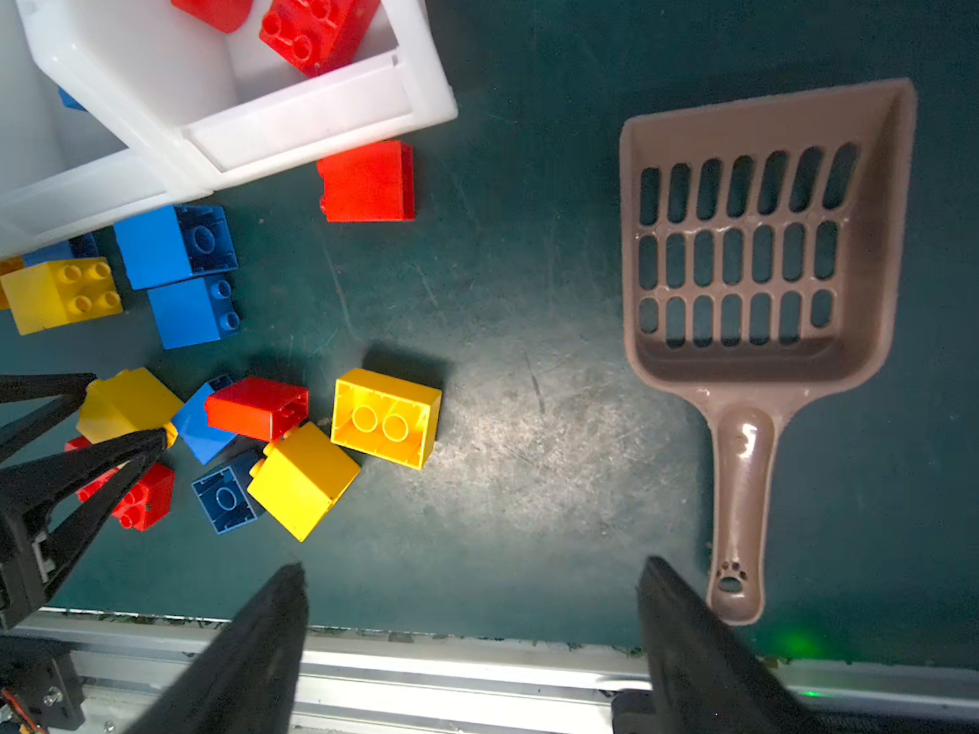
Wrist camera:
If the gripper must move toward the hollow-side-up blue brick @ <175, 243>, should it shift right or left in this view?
Left.
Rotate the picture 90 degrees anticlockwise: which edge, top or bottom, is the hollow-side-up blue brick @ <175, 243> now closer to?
Bottom.
